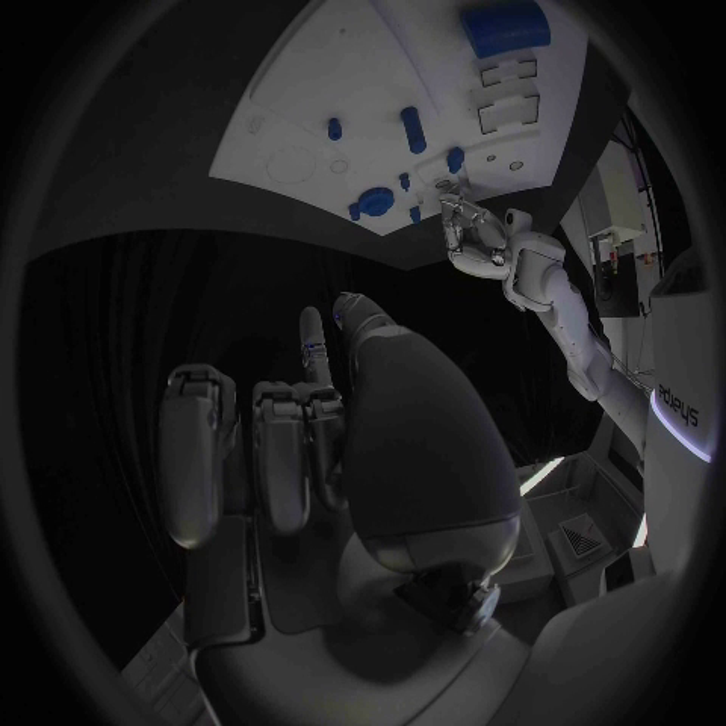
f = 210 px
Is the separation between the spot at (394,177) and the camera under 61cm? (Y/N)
Y.
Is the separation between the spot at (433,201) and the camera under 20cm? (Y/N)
N.
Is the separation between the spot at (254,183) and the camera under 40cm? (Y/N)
Y.
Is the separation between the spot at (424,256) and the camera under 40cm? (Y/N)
N.
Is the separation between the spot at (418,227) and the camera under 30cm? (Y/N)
N.
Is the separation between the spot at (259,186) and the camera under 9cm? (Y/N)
N.
